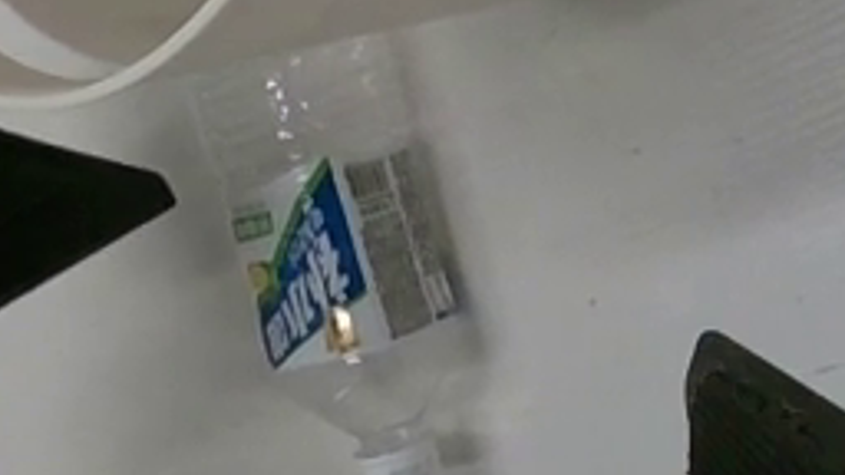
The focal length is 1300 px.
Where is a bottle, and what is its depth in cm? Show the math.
Position in the image: (348, 371)
Edges: (255, 299), (445, 245)
Apparent span = √((445 - 255)² + (299 - 245)²) = 198 px
Actual span ≈ 7.6 cm
Distance from the camera = focal length × actual span / apparent span = 1300 × 7.6 / 198 = 49.9 cm
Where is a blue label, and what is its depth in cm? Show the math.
Position in the image: (318, 272)
Edges: (275, 258), (364, 284)
Apparent span = √((364 - 275)² + (284 - 258)²) = 93 px
Actual span ≈ 3.5 cm
Distance from the camera = focal length × actual span / apparent span = 1300 × 3.5 / 93 = 48.9 cm
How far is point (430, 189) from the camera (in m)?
0.512
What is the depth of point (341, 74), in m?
0.527
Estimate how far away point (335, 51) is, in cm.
52.4
